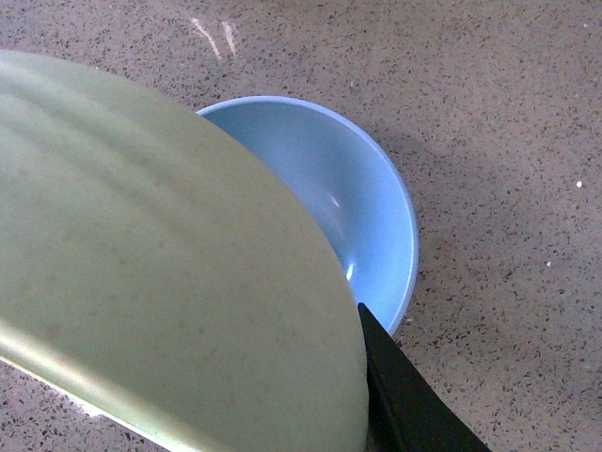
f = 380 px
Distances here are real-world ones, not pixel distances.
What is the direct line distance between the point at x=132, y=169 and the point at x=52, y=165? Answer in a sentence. It comes to 11 millimetres.
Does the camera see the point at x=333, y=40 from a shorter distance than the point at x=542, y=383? No
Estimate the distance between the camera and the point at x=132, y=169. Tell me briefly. Roughly 60 millimetres.
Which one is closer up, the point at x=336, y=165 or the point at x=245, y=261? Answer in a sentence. I'd say the point at x=245, y=261.
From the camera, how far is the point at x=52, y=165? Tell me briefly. Estimated at 56 millimetres.
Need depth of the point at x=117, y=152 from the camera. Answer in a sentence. The depth is 61 millimetres.
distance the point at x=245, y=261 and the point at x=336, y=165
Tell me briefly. Roughly 138 millimetres in a straight line.
